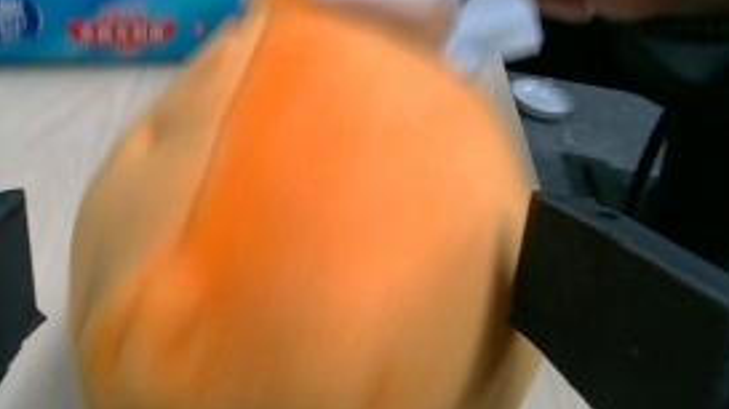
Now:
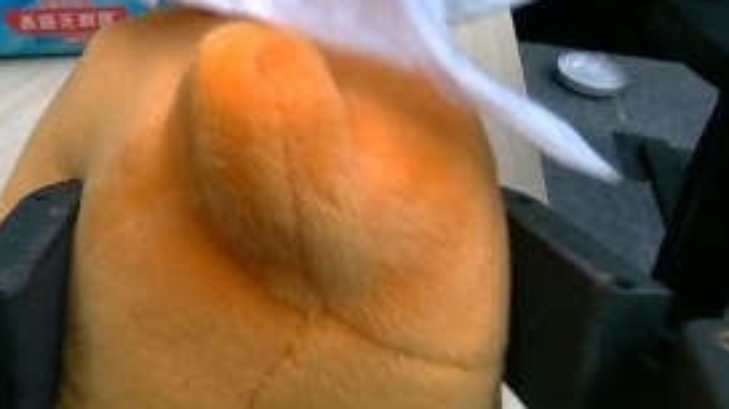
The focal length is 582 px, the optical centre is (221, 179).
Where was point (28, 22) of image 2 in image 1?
[87, 32]
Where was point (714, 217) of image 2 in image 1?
[665, 218]
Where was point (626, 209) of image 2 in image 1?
hidden
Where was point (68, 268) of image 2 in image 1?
on the gripper
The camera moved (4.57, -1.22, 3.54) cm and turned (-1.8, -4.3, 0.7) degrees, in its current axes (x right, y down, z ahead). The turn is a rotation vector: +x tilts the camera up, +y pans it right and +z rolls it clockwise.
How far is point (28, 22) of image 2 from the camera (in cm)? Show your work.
In image 1: (87, 32)
Lens distortion: small
With the camera's turn undone = (87, 32) rotated by (1.8, 4.3, -0.7) degrees = (130, 16)
Shift in x = 130 - 28 = 102 px
Pixels from centre = 130 - 221 = -91 px
Depth = (focal length · move right - pixels from centre · move ahead) / shift = (582 · 4.57 - (-91) · 3.54) / 102 = (2659.74 - (-322.14)) / 102 = 2981.88 / 102 = 29.2 cm
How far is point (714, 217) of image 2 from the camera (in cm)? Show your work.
In image 1: (665, 218)
Lens distortion: small
With the camera's turn undone = (665, 218) rotated by (1.8, 4.3, -0.7) degrees = (738, 196)
Shift in x = 738 - 714 = 24 px
Pixels from centre = 738 - 221 = 517 px
Depth = (focal length · move right - pixels from centre · move ahead) / shift = (582 · 4.57 - 517 · 3.54) / 24 = (2659.74 - 1830.18) / 24 = 829.56 / 24 = 34.6 cm
